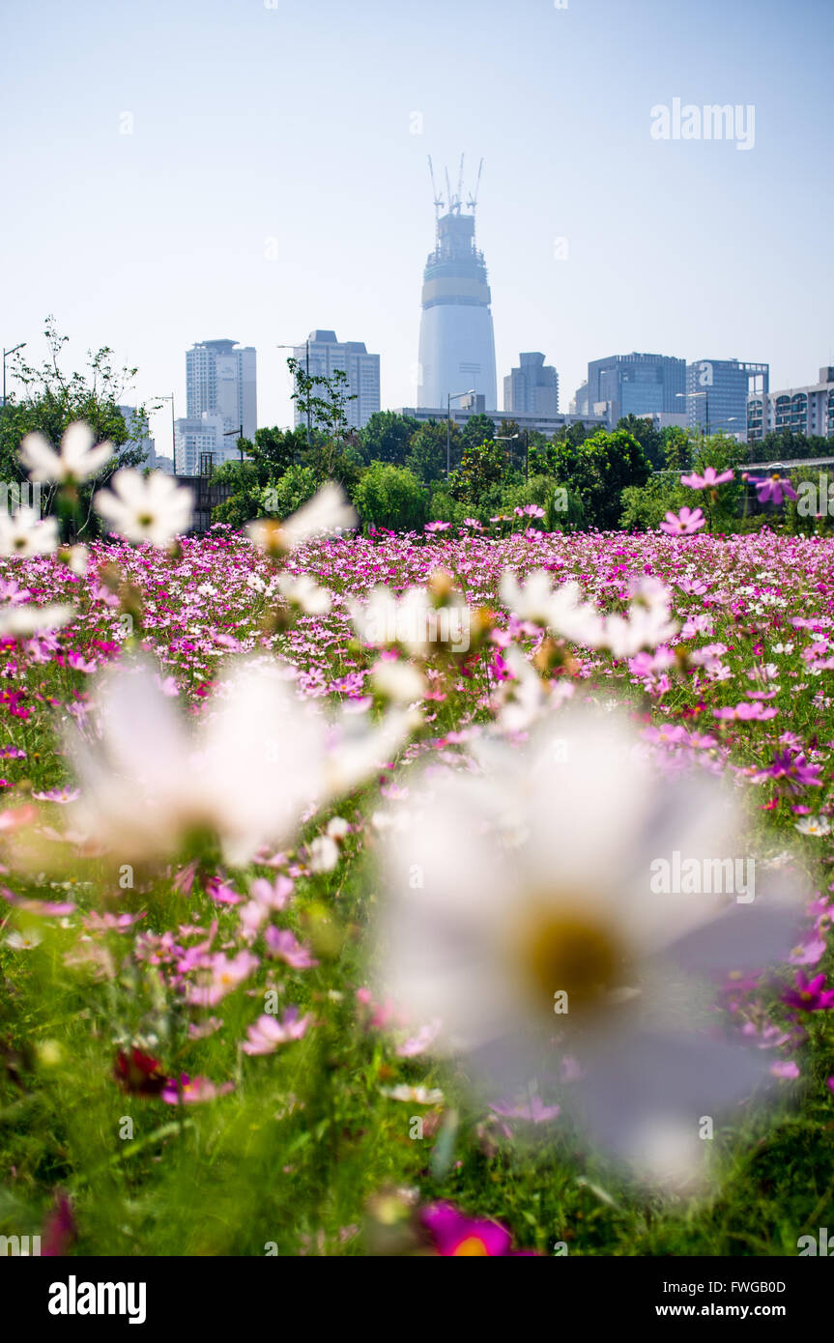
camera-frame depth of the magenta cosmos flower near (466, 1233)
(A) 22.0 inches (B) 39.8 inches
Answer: A
